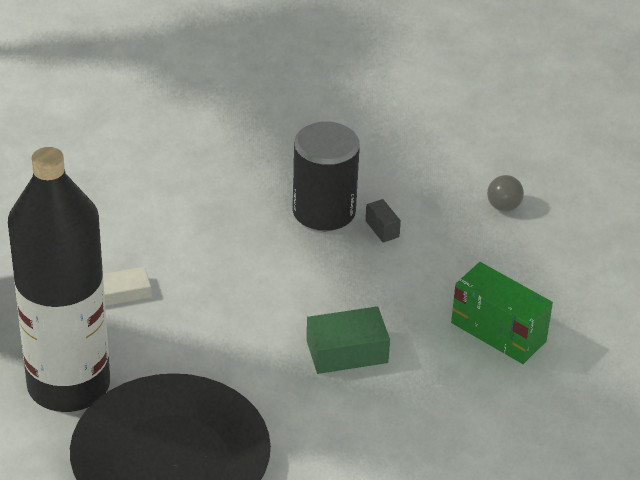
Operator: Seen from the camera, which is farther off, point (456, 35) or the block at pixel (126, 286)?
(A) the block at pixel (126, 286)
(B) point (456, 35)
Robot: B
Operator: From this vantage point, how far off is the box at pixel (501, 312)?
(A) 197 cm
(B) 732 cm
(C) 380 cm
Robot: A
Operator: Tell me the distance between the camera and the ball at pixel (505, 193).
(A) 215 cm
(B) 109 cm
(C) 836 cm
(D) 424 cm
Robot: A
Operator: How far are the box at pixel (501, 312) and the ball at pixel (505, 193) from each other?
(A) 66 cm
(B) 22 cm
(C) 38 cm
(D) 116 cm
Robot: B
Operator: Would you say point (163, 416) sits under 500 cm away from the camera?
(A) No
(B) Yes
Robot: B
